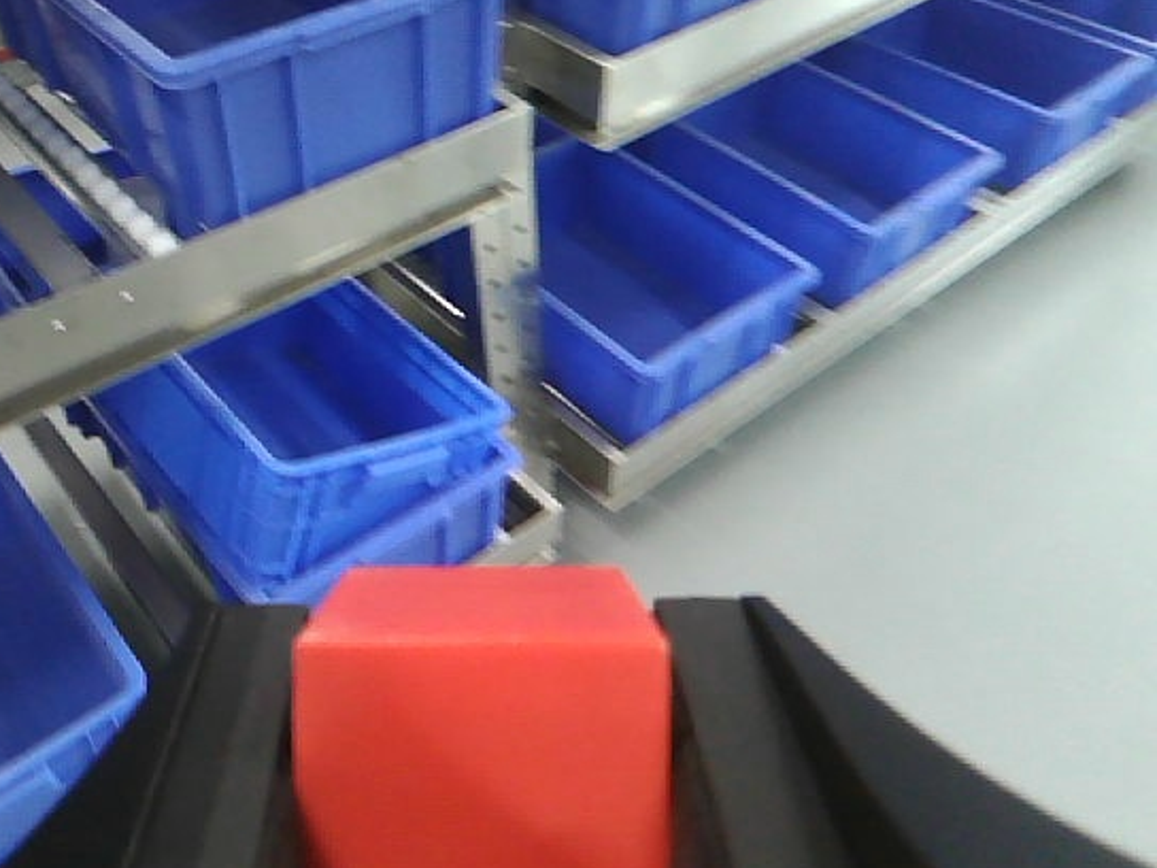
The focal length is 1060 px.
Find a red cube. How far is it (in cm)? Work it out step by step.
Pixel: (483, 709)
Endpoints: (294, 749), (668, 749)
Span in the image = 668 − 294 = 374 px
Actual span ≈ 3.3 cm
Depth = focal length × actual span / span in the image = 1060 × 3.3 / 374 = 9.4 cm
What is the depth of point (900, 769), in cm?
7.9
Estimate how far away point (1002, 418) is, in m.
1.644
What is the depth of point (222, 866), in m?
0.078
